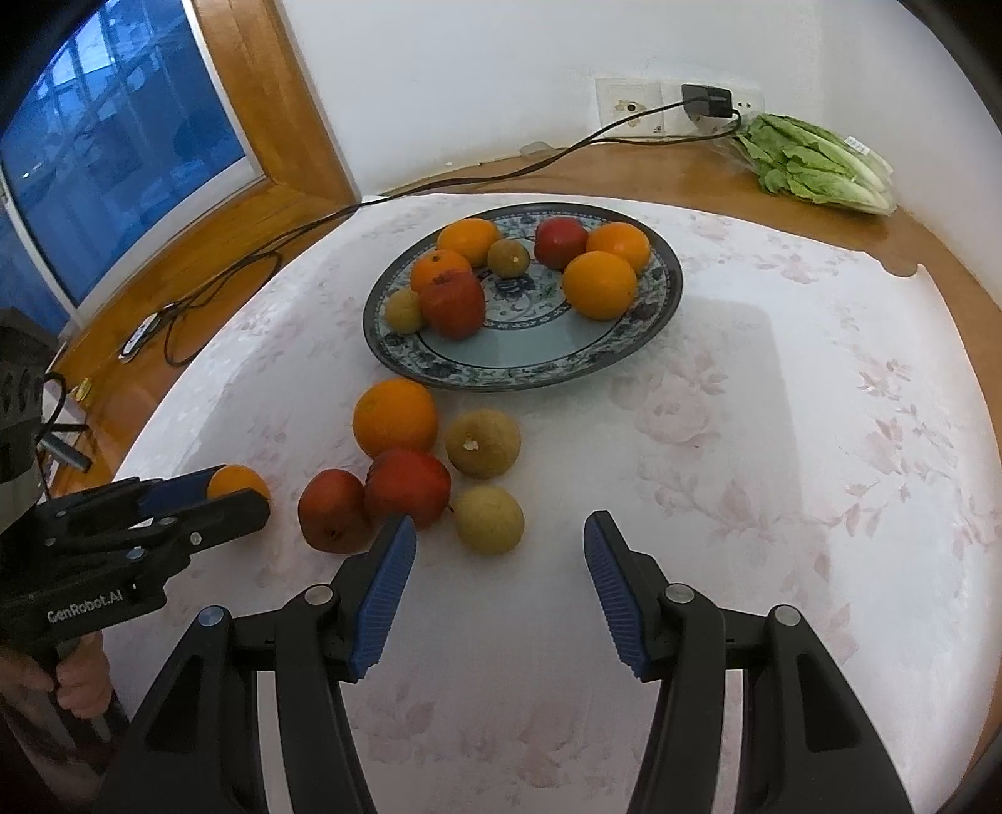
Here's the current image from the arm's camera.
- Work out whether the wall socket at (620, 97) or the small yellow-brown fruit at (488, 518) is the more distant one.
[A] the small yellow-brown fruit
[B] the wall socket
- [B] the wall socket
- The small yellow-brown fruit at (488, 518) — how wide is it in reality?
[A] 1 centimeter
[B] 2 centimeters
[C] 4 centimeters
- [B] 2 centimeters
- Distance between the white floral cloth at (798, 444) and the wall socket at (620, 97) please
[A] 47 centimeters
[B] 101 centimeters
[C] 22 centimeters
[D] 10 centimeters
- [A] 47 centimeters
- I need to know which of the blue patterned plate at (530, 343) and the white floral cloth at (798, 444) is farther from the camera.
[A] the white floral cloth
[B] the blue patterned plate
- [B] the blue patterned plate
